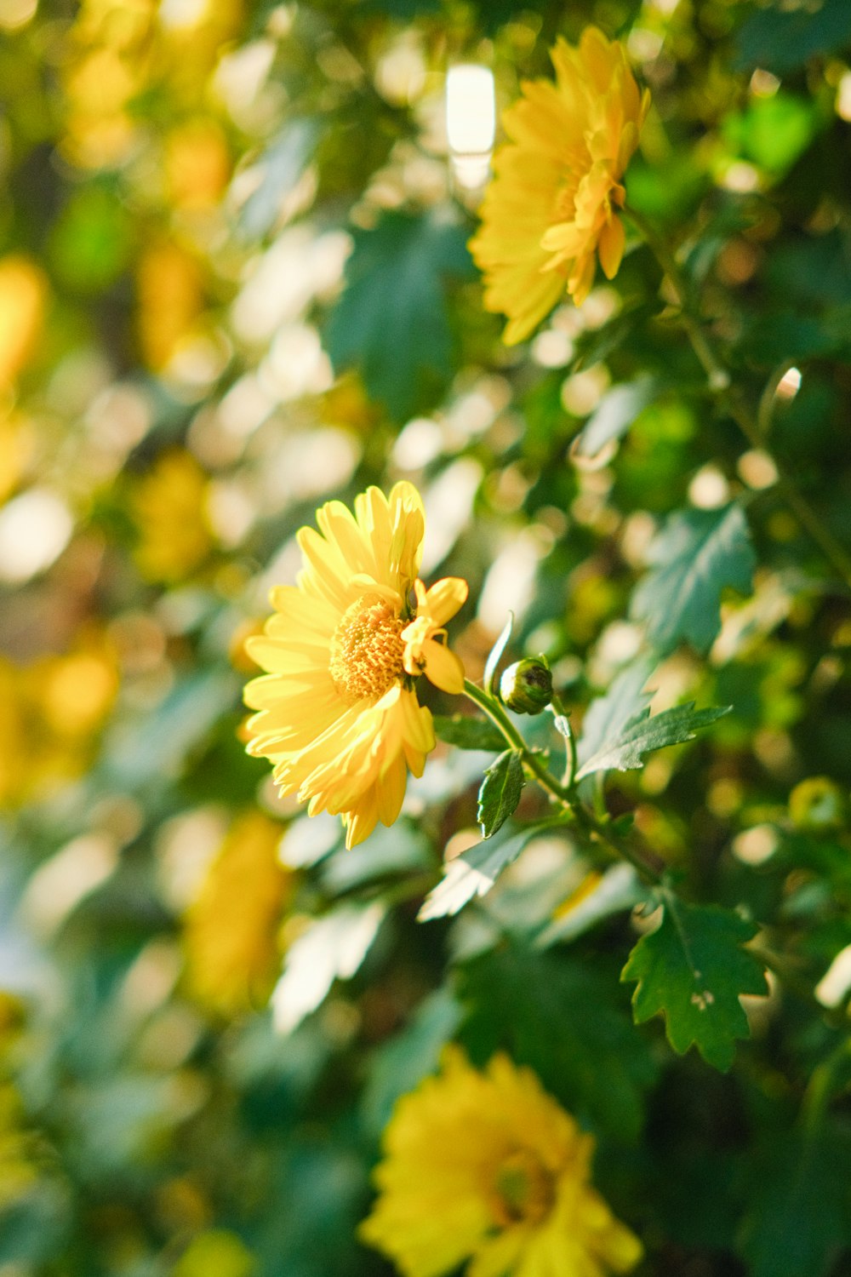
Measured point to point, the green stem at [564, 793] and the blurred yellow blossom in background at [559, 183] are 10.3 centimetres apart.
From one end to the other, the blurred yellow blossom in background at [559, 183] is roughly 5.2 centimetres.
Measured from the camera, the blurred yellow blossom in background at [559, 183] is 22.2 centimetres away.
